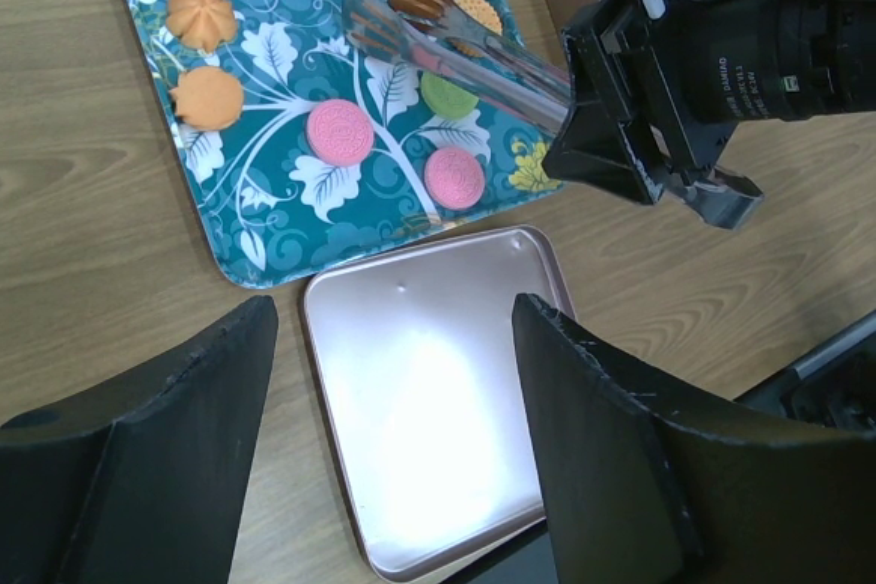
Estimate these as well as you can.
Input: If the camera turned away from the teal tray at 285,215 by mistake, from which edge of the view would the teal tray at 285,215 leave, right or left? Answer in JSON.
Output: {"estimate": "left"}
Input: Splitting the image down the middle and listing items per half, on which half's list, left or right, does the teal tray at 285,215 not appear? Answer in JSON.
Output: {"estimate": "right"}
